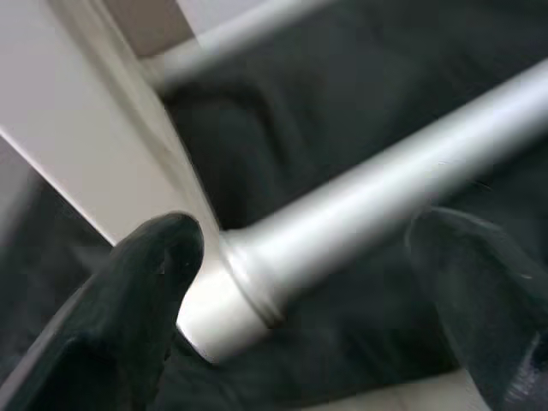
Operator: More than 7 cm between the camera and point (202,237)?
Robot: Yep
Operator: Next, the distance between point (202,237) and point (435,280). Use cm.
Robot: 6.5 cm
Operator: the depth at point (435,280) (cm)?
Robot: 8.8 cm
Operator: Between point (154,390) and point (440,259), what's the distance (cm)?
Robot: 7.2 cm
